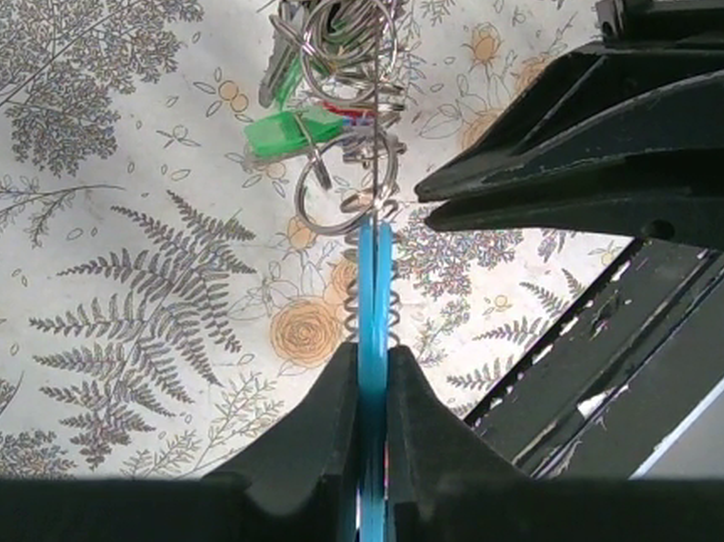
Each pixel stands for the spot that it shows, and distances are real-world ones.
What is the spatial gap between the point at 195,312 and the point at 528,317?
0.194 meters

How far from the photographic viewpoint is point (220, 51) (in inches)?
12.58

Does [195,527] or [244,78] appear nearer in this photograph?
[195,527]

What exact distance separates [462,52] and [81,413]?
278 mm

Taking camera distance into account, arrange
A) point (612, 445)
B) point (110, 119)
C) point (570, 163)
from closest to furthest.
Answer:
point (570, 163) → point (110, 119) → point (612, 445)

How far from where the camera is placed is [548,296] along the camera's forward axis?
0.393m

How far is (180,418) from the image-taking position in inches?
14.30

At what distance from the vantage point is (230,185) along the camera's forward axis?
33.7 centimetres

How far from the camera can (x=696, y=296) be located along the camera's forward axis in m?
0.414

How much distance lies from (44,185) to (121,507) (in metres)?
0.322

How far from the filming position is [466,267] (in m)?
0.377

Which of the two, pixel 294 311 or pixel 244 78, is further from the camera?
pixel 294 311

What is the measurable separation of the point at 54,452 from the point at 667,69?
1.118 feet

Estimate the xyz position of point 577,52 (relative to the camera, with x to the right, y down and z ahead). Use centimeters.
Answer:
(7.8, -7.9, 23.2)

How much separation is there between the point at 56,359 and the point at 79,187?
0.298 ft

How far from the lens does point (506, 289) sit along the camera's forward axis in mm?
386

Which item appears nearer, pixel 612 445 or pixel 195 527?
pixel 195 527

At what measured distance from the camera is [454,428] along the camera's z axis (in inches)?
3.65

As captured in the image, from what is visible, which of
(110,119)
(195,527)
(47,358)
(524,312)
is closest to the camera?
(195,527)

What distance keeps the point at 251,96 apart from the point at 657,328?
0.288m

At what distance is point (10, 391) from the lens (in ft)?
1.117

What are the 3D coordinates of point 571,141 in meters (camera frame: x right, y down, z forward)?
(0.065, -0.040, 0.199)

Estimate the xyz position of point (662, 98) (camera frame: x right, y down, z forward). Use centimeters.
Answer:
(8.4, -4.8, 17.8)
